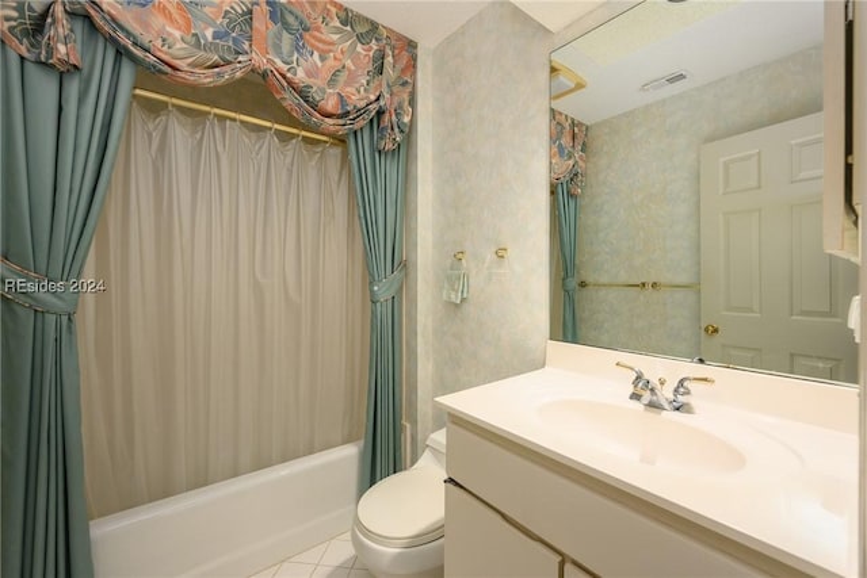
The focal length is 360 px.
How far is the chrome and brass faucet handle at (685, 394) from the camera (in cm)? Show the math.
Edge pixels: (702, 376), (676, 410)
Actual size ≈ 11.1 cm
Size in pixels = √((702 - 676)² + (410 - 376)²) = 43 px
Depth = focal length · actual size / size in pixels = 360 · 11.1 / 43 = 92.9 cm
